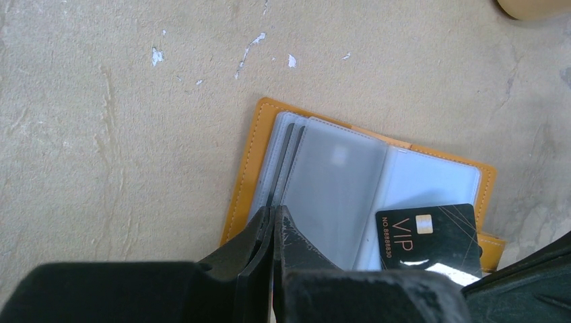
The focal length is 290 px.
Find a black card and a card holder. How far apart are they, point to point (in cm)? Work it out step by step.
Black card: at (427, 235), depth: about 16.6 cm
Card holder: at (334, 178), depth: about 16.1 cm
Difference in the image plane: about 6.4 cm
Depth difference = 16.6 - 16.1 = 0.5 cm
Straight-line distance = sqrt(difference in the image plane^2 + depth difference^2) = sqrt(6.4^2 + 0.5^2) = 6.4 cm
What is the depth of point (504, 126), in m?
0.23
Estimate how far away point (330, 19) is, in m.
0.17
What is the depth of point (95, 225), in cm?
13.5
